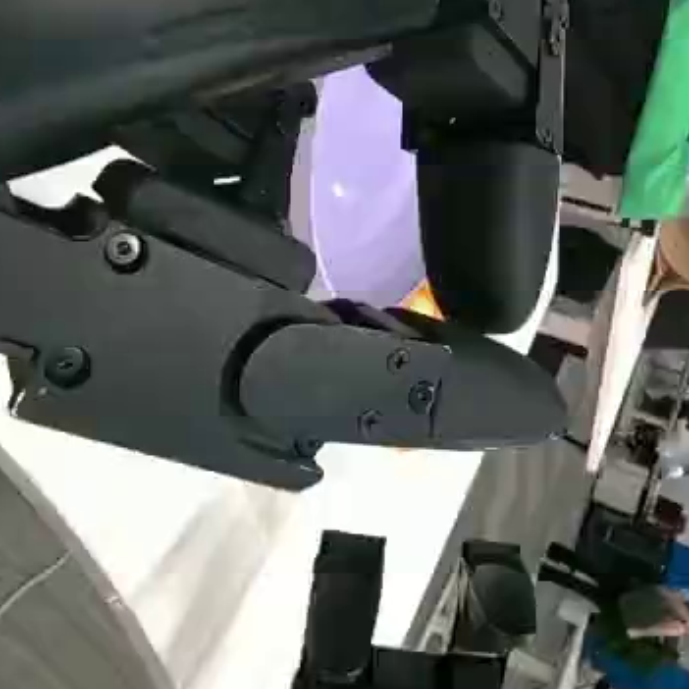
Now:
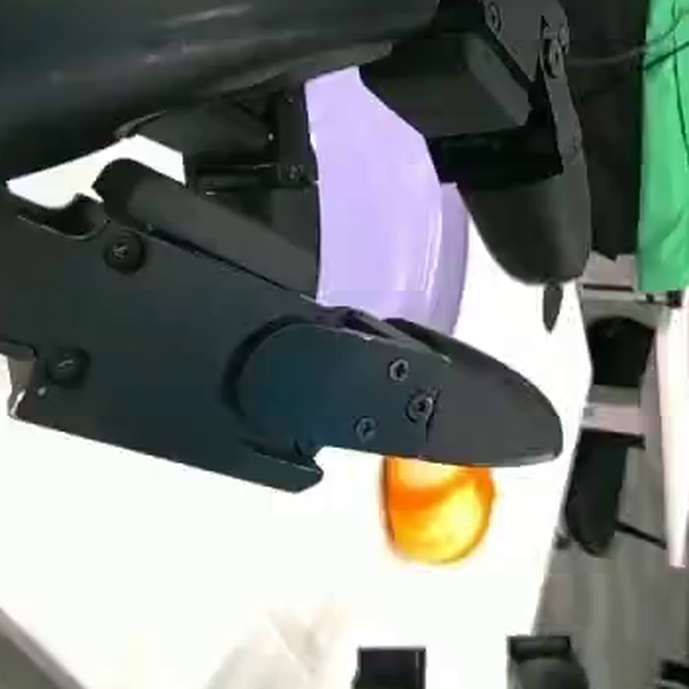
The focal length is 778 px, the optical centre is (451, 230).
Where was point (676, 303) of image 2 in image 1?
[649, 231]
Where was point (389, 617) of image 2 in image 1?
[341, 490]
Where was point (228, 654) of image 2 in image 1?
[199, 511]
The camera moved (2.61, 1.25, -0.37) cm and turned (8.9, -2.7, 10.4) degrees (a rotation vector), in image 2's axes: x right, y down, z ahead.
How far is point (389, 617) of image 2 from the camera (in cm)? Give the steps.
Same point in image 1: (341, 490)
Lens distortion: small
Without the rotation = (341, 490) rotated by (-8.9, 2.7, -10.4) degrees = (435, 645)
Shift in x = 435 - 389 = 46 px
Pixels from centre = 435 - 451 = -16 px
Depth = (focal length * move right - pixels from centre * move ahead) / shift = (778 * 2.61 - (-16) * (-0.37)) / 46 = (2030.58 - 5.92) / 46 = 2024.66 / 46 = 44.0 cm
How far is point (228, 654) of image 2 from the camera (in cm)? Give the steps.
Same point in image 1: (199, 511)
Lens distortion: too large to triangulate
Depth ~ 31.0 cm
